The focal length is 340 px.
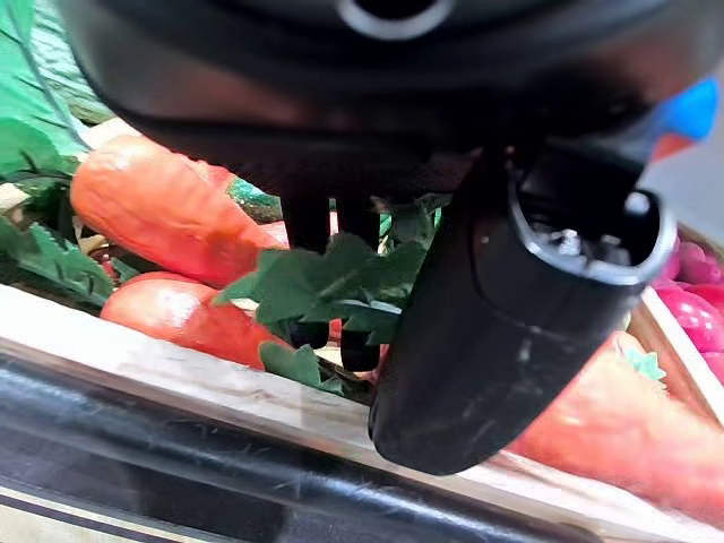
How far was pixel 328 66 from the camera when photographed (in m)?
0.041

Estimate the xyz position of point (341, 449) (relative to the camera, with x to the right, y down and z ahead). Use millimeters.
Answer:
(-12, 47, 100)

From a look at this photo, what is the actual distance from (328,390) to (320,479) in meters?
0.024

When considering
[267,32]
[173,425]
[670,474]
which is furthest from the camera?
[670,474]

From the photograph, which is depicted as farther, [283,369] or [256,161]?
[283,369]

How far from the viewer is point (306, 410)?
0.101 metres

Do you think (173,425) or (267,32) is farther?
(173,425)

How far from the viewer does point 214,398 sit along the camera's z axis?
9.4 centimetres

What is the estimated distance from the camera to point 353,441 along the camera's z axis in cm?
10.2

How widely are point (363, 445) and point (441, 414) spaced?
44 mm

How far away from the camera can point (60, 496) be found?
0.108 meters

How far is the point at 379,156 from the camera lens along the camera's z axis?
0.057 meters

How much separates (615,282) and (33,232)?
0.166 meters

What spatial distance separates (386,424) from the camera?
0.078 metres

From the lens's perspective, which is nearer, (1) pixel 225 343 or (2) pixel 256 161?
(2) pixel 256 161

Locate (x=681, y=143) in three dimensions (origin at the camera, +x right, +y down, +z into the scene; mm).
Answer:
(45, -22, 51)

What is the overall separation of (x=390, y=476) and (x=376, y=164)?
0.300ft

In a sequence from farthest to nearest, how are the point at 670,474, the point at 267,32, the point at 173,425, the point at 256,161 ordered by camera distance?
the point at 670,474 → the point at 173,425 → the point at 256,161 → the point at 267,32

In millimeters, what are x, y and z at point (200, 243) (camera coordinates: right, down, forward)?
(-64, -16, 122)

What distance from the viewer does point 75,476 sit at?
0.101 meters

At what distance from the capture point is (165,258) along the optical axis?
0.390 ft

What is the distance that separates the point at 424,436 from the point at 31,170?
169mm
